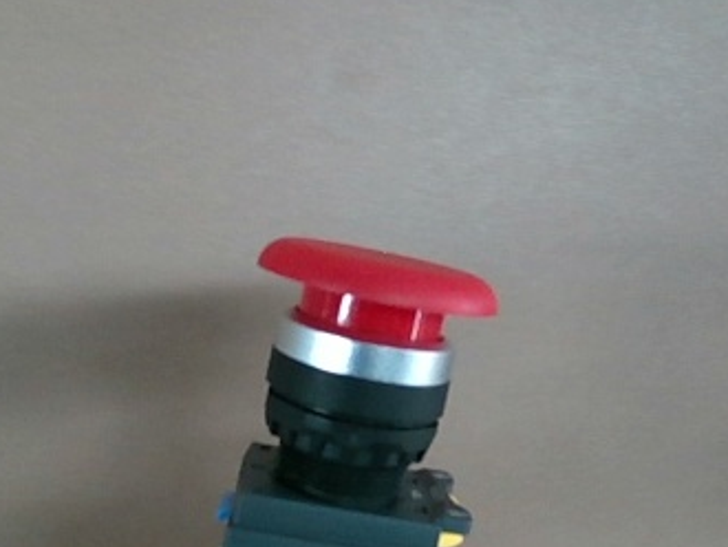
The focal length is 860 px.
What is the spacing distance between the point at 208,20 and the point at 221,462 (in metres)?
0.127

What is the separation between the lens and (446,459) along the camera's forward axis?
25.2 centimetres

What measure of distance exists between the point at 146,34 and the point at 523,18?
0.351 ft

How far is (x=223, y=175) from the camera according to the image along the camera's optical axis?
244mm

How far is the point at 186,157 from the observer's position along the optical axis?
0.243 m

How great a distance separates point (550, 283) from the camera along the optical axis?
0.251 metres

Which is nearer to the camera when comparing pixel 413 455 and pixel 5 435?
pixel 413 455

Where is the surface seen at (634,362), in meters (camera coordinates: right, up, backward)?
(0.080, -0.027, -0.254)

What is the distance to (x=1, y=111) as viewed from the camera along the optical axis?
0.239 meters

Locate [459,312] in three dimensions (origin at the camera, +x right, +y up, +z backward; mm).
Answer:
(14, -6, -128)

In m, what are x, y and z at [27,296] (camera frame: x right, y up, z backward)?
(-0.096, -0.007, -0.243)

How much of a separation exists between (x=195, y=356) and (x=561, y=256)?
111 mm

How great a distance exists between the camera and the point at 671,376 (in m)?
0.255

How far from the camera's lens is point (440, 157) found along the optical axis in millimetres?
247

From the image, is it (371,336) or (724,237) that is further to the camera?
(724,237)

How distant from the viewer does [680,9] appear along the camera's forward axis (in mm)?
248

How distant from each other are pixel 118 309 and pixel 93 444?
0.040m

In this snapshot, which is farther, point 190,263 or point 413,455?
point 190,263

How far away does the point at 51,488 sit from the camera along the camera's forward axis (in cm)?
24.7

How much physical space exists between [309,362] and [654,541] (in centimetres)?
17.7

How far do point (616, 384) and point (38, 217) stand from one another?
175mm
